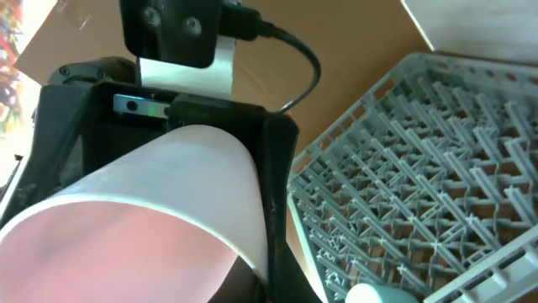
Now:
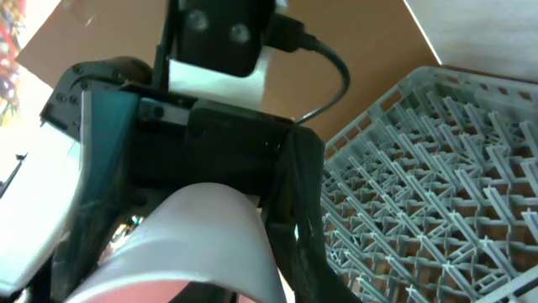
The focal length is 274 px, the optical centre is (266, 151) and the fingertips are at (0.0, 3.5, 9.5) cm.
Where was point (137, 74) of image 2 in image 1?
[122, 73]
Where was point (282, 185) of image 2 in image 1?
[263, 166]
